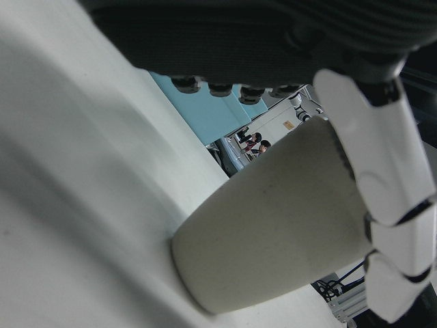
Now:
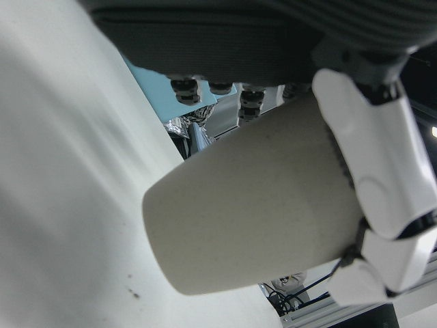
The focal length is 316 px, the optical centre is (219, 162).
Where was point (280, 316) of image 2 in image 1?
[328, 302]
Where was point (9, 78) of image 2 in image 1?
[143, 157]
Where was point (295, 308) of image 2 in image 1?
[340, 293]
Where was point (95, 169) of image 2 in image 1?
hidden
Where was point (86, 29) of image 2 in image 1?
[145, 84]
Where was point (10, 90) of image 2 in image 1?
[147, 167]
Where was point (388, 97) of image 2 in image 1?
on the gripper
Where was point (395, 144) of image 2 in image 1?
moved
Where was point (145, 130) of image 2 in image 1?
[201, 160]
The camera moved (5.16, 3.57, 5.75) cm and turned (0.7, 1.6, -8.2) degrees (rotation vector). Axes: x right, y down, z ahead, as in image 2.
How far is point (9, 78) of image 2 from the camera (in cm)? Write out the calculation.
Match in image 1: (143, 157)
Lens distortion: small
Without the rotation = (143, 157) rotated by (-0.7, -1.6, 8.2) degrees = (135, 149)
Shift in x = 135 - 9 = 126 px
Pixels from centre = 135 - 219 = -84 px
Depth = (focal length * move right - pixels from centre * move ahead) / shift = (316 * 5.16 - (-84) * 5.75) / 126 = (1630.56 - (-483)) / 126 = 2113.56 / 126 = 16.8 cm
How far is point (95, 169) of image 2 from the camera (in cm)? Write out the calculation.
Match in image 1: hidden, so can't triangulate
Estimated depth ≈ 21.3 cm
